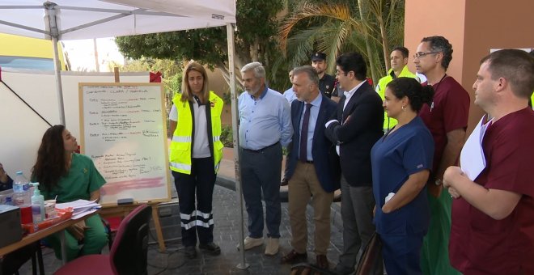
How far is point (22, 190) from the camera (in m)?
2.482
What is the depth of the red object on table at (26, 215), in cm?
244.9
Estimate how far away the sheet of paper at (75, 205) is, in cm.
296.0
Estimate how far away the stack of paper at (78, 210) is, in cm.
290.6
